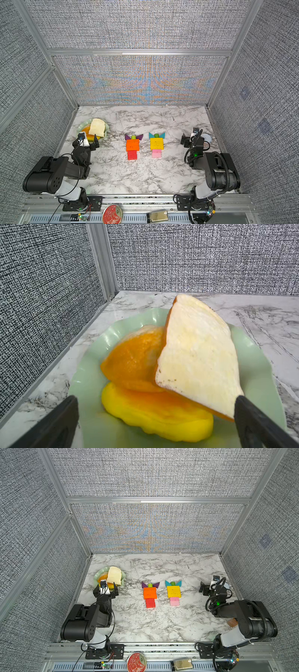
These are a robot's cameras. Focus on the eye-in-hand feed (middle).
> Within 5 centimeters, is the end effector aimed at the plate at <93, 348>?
no
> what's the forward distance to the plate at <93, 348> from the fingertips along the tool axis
It's 11.5 centimeters.
